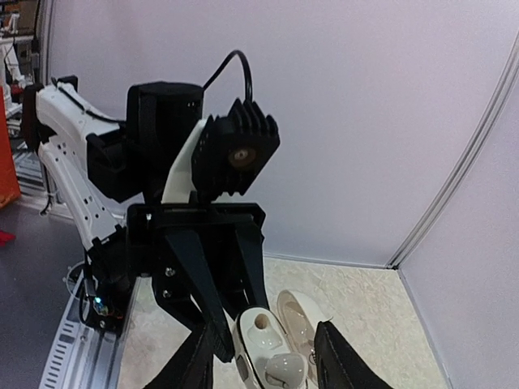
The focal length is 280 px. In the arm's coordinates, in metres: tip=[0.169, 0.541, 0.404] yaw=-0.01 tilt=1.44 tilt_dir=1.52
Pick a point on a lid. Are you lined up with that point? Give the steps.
Lid: at (300, 312)
Spot straight below the gripper: (248, 360)
Gap right in the image ≈ 0.021 m
Gap up in the image ≈ 0.021 m
Image right, in the arm's axes = (cos(yaw), sin(yaw)) = (cos(-0.01), sin(-0.01)) = (1.000, -0.010)
Image up, in the arm's axes = (-sin(yaw), cos(yaw)) = (0.010, 1.000)
Move = gap right × image right + gap up × image up = 0.021 × (1.000, -0.010) + 0.021 × (0.010, 1.000) = (0.021, 0.021) m
New position = tip + move = (0.169, 0.541) + (0.021, 0.021) = (0.190, 0.562) m
Length of the move = √(0.021² + 0.021²) = 0.030 m
Lined up (within 0.02 m)? 0.030 ≥ 0.02, so no
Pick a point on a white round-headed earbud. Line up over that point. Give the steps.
White round-headed earbud: at (285, 369)
Spot straight below the gripper: (248, 360)
Gap right in the image ≈ 0.014 m
Gap up in the image ≈ -0.006 m
Image right, in the arm's axes = (cos(yaw), sin(yaw)) = (cos(-0.01), sin(-0.01)) = (1.000, -0.010)
Image up, in the arm's axes = (-sin(yaw), cos(yaw)) = (0.010, 1.000)
Move = gap right × image right + gap up × image up = 0.014 × (1.000, -0.010) + (-0.006) × (0.010, 1.000) = (0.014, -0.006) m
New position = tip + move = (0.169, 0.541) + (0.014, -0.006) = (0.183, 0.535) m
Length of the move = √(0.014² + (-0.006)²) = 0.015 m
Lined up before moving (within 0.02 m)? 0.015 < 0.02, so yes
